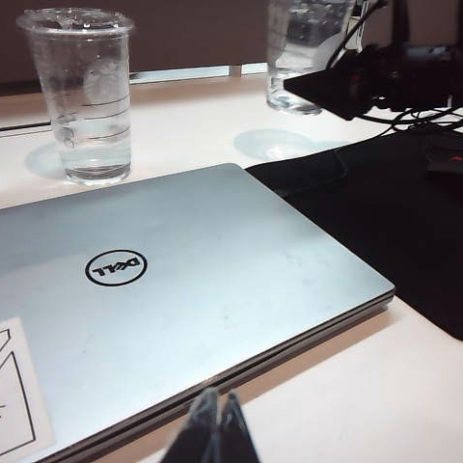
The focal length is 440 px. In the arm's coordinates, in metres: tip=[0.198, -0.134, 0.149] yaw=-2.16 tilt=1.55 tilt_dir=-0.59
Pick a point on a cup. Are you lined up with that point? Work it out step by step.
Cup: pixel (303, 49)
Going straight down, the gripper lands: below the picture
Offset right in the picture ≈ 0.044 m
Offset up in the picture ≈ 0.386 m
Picture right, in the arm's axes = (cos(yaw), sin(yaw)) = (cos(-2.16), sin(-2.16)) = (-0.556, -0.831)
Picture up, in the arm's axes = (-sin(yaw), cos(yaw)) = (0.831, -0.556)
Move = offset right × picture right + offset up × picture up = 0.044 × (-0.556, -0.831) + 0.386 × (0.831, -0.556) = (0.296, -0.251) m
New position = tip + move = (0.198, -0.134) + (0.296, -0.251) = (0.494, -0.385) m
Length of the move = √(0.296² + (-0.251)²) = 0.388 m
Lined up (within 0.02 m)? 0.388 ≥ 0.02, so no
